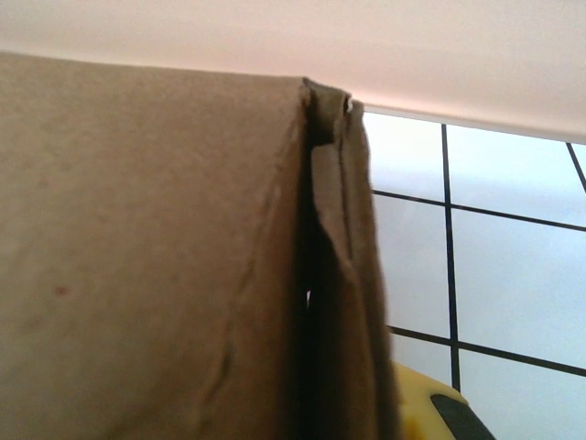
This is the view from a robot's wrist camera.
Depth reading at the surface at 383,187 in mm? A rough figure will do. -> About 258mm.
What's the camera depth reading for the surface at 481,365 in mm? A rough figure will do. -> About 179mm.
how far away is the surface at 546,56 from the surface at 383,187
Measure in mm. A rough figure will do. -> About 179mm.
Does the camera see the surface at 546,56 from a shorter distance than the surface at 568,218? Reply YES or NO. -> NO.
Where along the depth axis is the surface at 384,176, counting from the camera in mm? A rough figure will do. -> About 266mm.
